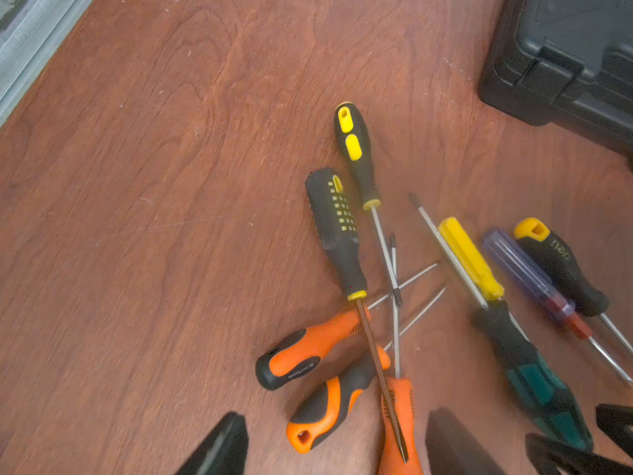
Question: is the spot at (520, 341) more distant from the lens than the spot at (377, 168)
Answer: no

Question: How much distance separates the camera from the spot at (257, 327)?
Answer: The distance from the camera to the spot at (257, 327) comes out to 8.6 inches.

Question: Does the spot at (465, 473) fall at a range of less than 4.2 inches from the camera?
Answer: yes

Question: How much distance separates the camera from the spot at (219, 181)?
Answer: The spot at (219, 181) sits 9.7 inches from the camera.

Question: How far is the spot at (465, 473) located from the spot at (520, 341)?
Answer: In the real scene, the spot at (465, 473) and the spot at (520, 341) are separated by 6.9 inches, point to point.

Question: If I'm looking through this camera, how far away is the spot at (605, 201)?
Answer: The camera sees the spot at (605, 201) at a depth of 10.2 inches.

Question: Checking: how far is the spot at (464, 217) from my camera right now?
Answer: The spot at (464, 217) lies at roughly 9.8 inches from the camera.

